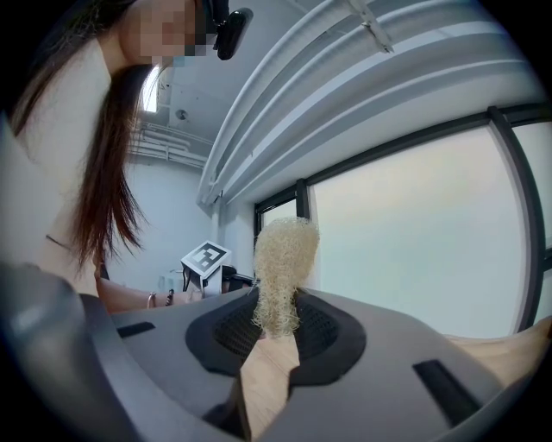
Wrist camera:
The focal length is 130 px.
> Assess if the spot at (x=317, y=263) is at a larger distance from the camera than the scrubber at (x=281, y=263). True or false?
True
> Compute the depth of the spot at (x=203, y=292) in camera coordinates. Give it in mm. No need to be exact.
151 millimetres
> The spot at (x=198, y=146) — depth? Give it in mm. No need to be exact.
1938 millimetres
